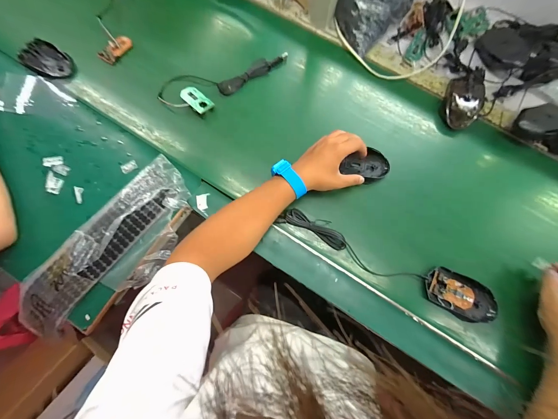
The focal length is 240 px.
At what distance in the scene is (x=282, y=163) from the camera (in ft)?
1.28

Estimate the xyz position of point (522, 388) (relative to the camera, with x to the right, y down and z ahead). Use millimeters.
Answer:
(368, 271, 370)

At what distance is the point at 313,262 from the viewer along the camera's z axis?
16.29 inches

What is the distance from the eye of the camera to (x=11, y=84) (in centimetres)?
47.2

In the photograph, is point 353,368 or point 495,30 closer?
point 353,368

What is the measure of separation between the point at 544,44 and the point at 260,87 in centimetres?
59.5

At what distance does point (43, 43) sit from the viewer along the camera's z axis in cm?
51.3

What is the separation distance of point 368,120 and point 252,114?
244 mm

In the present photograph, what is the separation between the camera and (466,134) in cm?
48.3

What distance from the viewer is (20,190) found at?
17.19 inches

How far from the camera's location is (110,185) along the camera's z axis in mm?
438

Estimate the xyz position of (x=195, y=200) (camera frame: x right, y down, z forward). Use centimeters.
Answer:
(-14.4, -1.6, 42.3)

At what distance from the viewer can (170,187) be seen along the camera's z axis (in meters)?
0.43

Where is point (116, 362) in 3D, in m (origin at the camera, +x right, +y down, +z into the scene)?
(-0.164, 0.153, 0.246)

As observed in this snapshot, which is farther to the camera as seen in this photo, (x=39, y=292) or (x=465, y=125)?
(x=465, y=125)

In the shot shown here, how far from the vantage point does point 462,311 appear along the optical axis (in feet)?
1.30

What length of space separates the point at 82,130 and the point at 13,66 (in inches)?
9.19

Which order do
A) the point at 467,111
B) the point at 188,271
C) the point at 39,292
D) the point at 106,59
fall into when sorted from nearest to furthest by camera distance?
the point at 188,271
the point at 39,292
the point at 467,111
the point at 106,59

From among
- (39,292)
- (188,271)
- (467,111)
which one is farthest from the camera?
(467,111)

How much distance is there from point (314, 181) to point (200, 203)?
7.87 inches

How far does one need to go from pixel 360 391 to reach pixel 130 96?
792 mm

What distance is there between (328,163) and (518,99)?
456mm

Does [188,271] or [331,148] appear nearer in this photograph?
[188,271]
